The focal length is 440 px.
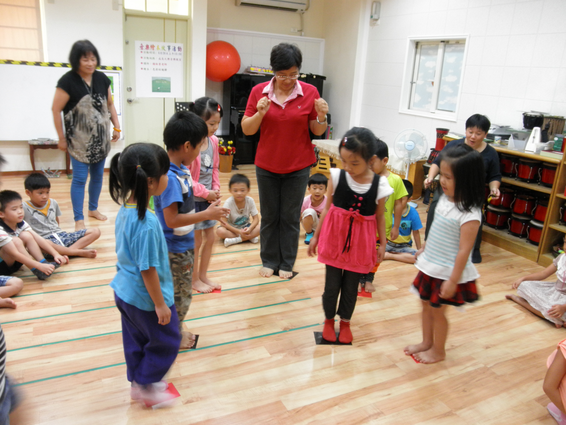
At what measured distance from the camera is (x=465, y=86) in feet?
16.5

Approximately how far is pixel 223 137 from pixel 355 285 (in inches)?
213

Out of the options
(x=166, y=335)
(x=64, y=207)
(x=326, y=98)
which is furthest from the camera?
(x=326, y=98)

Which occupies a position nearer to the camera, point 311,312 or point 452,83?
point 311,312

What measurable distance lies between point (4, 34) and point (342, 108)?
16.6 ft

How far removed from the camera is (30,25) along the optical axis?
20.4 feet

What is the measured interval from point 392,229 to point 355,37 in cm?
458

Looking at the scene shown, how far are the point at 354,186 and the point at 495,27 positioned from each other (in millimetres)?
3616

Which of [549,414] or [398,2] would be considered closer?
[549,414]

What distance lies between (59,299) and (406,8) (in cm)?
537

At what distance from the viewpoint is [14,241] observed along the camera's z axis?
274cm

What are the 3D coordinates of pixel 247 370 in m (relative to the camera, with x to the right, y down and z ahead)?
(-0.17, 0.75, 2.08)

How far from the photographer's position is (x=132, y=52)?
6.02m

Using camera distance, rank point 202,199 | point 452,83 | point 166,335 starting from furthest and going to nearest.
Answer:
point 452,83 → point 202,199 → point 166,335

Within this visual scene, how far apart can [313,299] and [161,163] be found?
1.63 meters

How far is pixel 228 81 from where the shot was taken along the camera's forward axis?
6.84 metres

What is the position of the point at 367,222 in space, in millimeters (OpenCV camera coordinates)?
(408, 49, 2123)

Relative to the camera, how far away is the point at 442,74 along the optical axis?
552 cm

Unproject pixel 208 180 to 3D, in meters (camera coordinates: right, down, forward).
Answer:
(-0.45, -0.19, 2.64)

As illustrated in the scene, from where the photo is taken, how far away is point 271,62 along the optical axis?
256cm

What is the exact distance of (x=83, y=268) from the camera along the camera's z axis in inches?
121

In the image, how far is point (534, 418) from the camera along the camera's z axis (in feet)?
6.21
